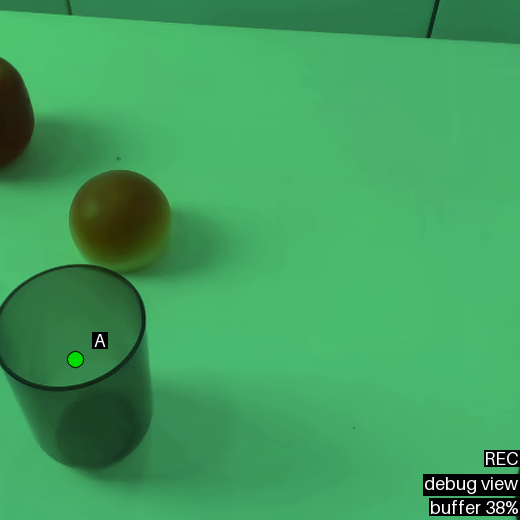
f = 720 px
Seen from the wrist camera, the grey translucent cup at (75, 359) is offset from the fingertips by 73 mm to the left.
